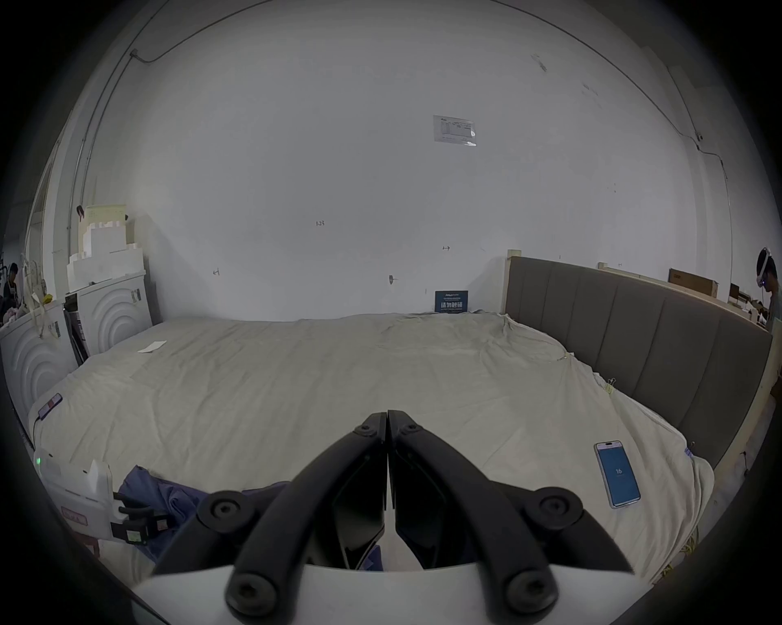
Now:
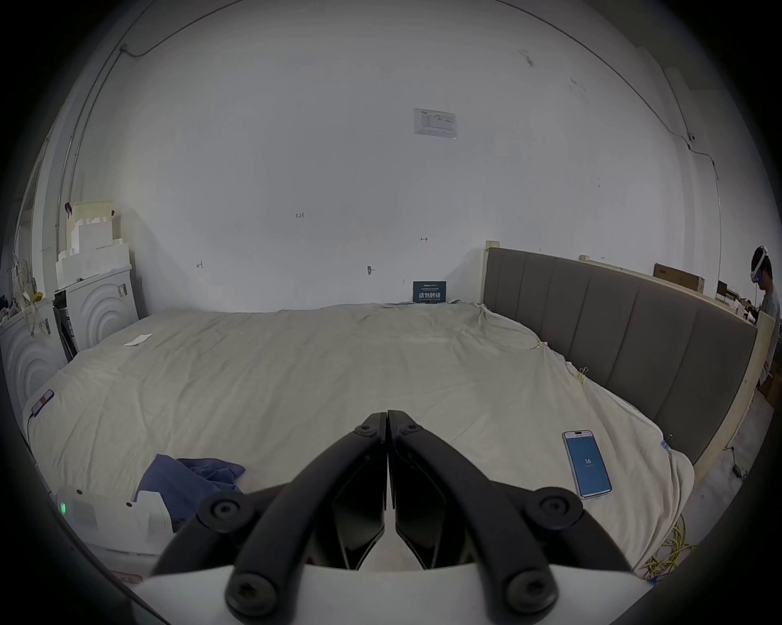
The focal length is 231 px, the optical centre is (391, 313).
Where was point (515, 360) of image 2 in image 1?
[544, 372]
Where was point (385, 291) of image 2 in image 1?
[407, 301]
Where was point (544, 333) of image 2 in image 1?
[571, 344]
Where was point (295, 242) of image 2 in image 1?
[316, 250]
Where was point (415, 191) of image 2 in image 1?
[437, 199]
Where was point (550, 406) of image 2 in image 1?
[581, 418]
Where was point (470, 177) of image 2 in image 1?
[490, 185]
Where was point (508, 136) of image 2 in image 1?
[527, 143]
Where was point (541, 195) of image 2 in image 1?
[560, 203]
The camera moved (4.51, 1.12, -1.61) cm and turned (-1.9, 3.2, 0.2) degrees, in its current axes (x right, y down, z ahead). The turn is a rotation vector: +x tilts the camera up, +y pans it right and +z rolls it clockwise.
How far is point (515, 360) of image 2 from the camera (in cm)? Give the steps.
Match in image 1: (544, 372)
Lens distortion: too large to triangulate
Estimated depth ≈ 57.9 cm
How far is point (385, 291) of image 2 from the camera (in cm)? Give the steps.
Match in image 1: (407, 301)
Lens distortion: small
Without the rotation = (407, 301) rotated by (1.9, -3.2, -0.2) degrees = (394, 293)
Disparity in x = 394 − 385 = 9 px, too small to triangulate
Estimated depth ≈ 116.1 cm
